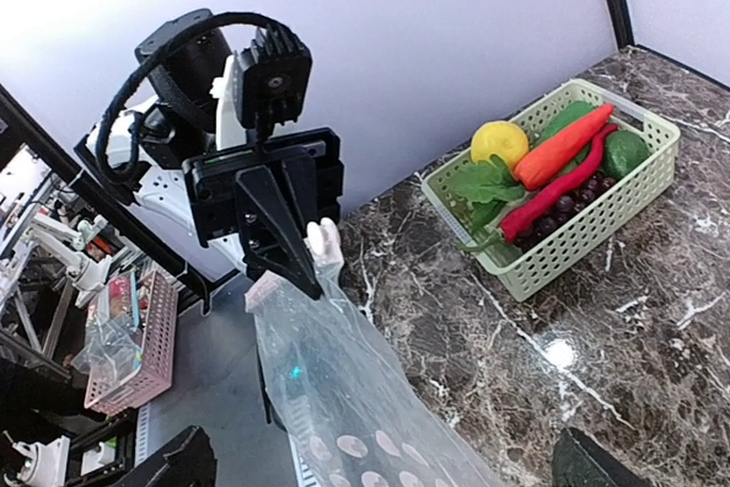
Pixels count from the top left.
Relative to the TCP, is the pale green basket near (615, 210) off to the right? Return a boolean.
True

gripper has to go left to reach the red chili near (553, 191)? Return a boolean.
False

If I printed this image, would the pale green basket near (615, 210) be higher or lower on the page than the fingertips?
Higher.

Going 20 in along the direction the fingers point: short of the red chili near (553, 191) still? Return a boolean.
False

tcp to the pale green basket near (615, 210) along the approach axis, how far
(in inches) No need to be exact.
About 14 in.

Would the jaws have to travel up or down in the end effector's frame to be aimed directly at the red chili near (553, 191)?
Down.

